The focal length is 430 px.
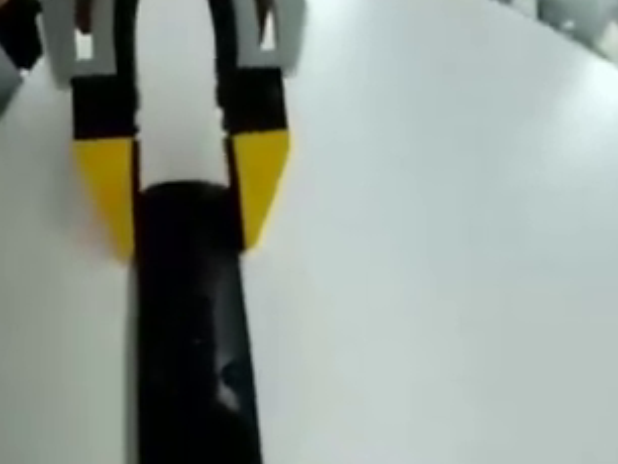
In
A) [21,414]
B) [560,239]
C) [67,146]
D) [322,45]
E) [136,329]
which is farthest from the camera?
[322,45]

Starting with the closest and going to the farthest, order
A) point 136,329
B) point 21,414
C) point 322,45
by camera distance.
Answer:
point 21,414, point 136,329, point 322,45

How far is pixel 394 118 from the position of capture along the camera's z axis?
0.266 m

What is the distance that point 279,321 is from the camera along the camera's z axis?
15.9 centimetres

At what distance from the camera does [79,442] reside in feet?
0.364

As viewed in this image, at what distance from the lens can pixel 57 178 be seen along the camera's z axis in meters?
0.173

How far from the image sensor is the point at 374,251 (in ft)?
0.633

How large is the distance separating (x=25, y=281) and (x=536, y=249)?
0.263 meters

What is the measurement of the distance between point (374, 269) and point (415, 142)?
10.6 centimetres

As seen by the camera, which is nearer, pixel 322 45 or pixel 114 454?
pixel 114 454

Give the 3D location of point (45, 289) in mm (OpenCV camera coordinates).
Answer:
(-99, 21, 139)

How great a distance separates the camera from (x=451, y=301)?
188 millimetres

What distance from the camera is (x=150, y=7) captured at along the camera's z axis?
305mm

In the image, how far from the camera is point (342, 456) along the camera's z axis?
0.134 metres

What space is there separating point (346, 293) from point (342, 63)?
193 mm

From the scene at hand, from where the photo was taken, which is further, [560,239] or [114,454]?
[560,239]

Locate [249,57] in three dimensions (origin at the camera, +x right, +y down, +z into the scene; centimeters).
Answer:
(-1.8, -6.1, 13.9)

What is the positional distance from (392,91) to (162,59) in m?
0.157

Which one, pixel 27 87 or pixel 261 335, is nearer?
pixel 261 335

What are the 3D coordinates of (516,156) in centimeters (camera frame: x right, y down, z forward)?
(15.5, -5.8, 28.6)

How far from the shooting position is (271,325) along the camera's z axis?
0.515 ft

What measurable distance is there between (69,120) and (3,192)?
59 millimetres

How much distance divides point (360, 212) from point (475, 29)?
15.72 inches
